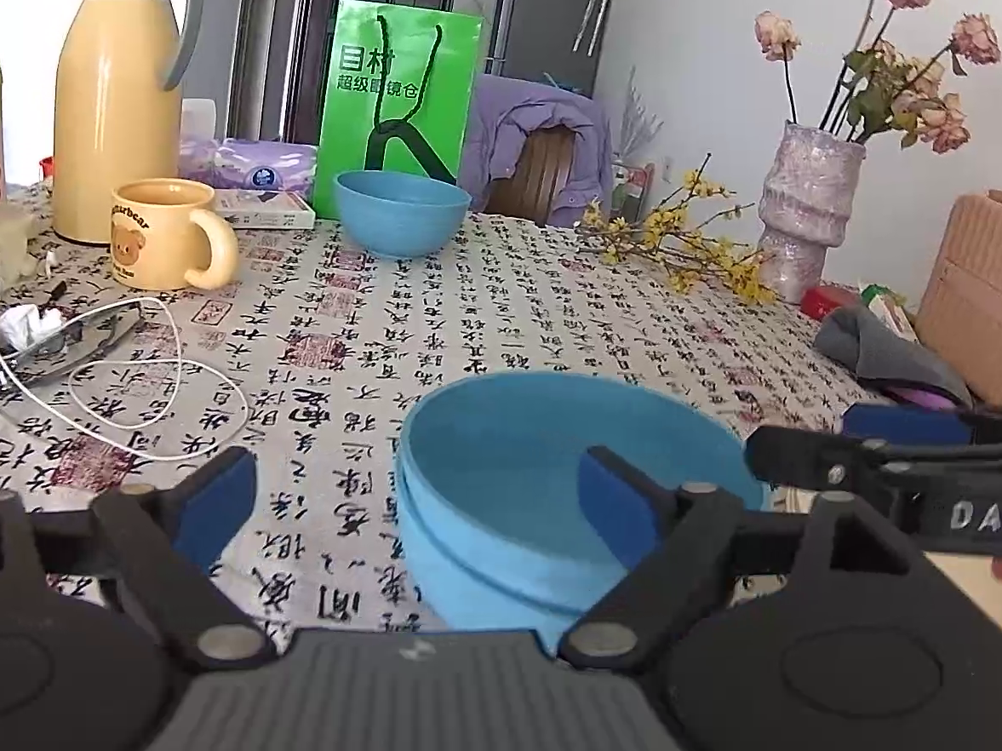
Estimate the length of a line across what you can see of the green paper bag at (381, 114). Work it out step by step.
Real size ≈ 16.5 cm
Endpoints: (323, 106), (465, 126)
Size in the image = sqrt((465 - 323)^2 + (126 - 106)^2) = 143 px
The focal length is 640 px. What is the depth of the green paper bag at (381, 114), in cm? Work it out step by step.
Depth = focal length * real size / size in the image = 640 * 16.5 / 143 = 73.8 cm
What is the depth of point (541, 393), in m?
0.274
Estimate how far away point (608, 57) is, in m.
2.888
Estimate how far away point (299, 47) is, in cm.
458.6
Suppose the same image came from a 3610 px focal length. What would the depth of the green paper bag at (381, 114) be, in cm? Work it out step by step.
Depth = focal length * real size / size in the image = 3610 * 16.5 / 143 = 416.5 cm
